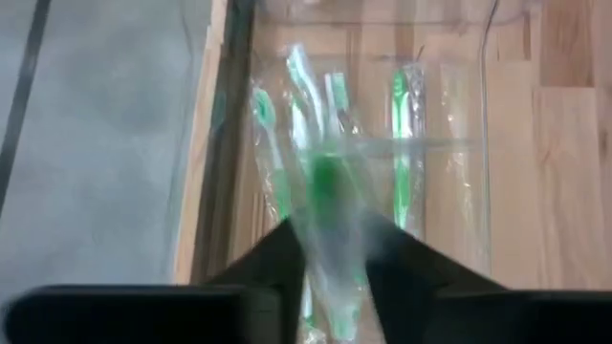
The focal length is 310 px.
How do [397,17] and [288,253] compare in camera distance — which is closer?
[288,253]

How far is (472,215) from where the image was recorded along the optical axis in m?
0.23

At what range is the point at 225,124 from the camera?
247 mm

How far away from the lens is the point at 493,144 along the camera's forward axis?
23.6 cm

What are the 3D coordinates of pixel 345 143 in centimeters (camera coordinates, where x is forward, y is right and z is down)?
(24.0, 2.9, -2.4)

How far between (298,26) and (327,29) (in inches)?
0.99

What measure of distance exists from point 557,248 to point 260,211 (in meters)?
0.22

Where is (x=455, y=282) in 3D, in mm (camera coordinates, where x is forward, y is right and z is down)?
(59, 28, 21)

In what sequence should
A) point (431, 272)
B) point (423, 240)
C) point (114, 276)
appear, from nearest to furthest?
point (431, 272), point (423, 240), point (114, 276)

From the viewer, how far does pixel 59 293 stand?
3.5 cm

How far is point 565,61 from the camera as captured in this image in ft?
0.79

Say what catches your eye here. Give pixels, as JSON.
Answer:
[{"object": "wrapped green toothbrush", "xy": [330, 195]}]

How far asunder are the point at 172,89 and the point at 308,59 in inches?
4.80

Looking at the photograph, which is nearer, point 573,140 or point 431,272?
point 431,272

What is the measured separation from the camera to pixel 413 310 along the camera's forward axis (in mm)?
65

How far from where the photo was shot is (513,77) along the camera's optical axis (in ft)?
0.80

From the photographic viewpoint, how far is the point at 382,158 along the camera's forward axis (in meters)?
0.24

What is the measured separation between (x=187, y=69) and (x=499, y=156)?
10.54 inches
